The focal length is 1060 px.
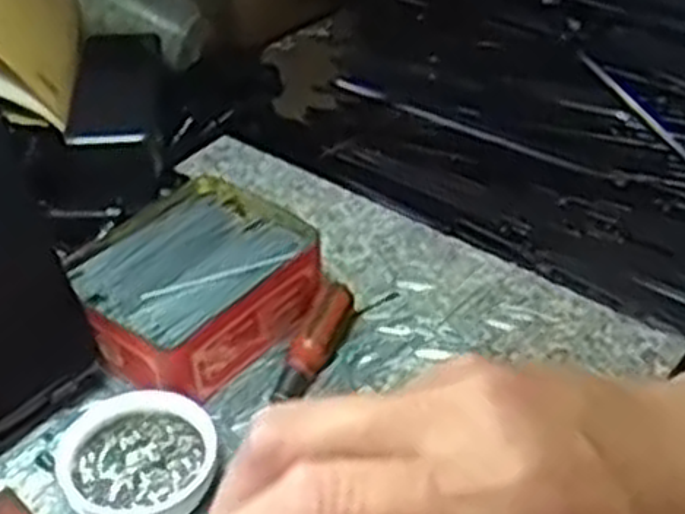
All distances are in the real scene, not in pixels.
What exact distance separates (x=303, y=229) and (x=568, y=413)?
1.270 ft

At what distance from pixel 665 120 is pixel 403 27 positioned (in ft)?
0.67

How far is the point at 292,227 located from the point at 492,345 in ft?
0.43

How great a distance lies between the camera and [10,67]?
0.66m

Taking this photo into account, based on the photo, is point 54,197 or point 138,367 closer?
point 138,367

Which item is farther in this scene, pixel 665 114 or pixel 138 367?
pixel 665 114

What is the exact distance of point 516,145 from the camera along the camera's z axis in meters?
0.70

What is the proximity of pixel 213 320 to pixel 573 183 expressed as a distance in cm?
25.8

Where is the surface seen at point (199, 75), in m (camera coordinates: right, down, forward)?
(-0.111, -0.142, 0.826)

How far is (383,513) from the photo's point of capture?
204 mm

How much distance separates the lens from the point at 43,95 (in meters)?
0.68

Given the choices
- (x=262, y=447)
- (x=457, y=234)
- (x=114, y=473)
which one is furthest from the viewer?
(x=457, y=234)

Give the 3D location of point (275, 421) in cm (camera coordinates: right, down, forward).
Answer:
(-1.4, 3.5, 22.8)

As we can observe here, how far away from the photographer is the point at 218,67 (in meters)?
0.84

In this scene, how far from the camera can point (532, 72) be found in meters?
0.71

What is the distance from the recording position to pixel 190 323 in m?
0.56

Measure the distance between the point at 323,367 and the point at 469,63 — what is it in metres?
0.27

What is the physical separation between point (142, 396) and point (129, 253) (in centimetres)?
9.8

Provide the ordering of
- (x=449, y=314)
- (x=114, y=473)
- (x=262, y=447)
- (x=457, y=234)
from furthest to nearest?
(x=457, y=234)
(x=449, y=314)
(x=114, y=473)
(x=262, y=447)

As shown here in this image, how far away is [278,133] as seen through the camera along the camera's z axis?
773 mm

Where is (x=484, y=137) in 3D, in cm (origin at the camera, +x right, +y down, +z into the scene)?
(9.5, -8.0, 71.0)

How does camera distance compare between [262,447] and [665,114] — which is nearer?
[262,447]

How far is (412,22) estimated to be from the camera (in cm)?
76.0
